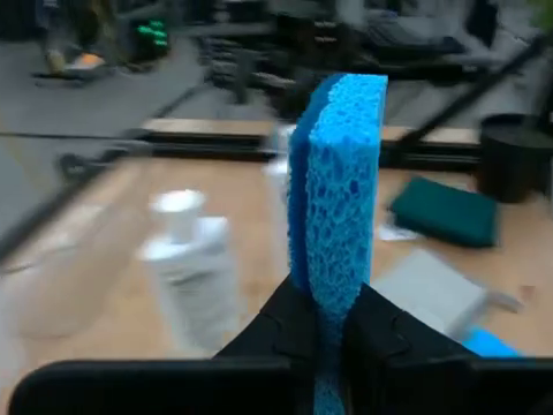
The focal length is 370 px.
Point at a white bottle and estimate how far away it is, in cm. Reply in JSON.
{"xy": [187, 254], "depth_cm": 26.1}
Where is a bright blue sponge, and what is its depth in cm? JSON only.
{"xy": [335, 138], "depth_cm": 7.0}
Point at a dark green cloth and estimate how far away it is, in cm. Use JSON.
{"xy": [451, 213], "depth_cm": 47.8}
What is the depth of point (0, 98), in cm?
377.7
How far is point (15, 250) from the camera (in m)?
0.495
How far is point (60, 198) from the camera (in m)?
0.578
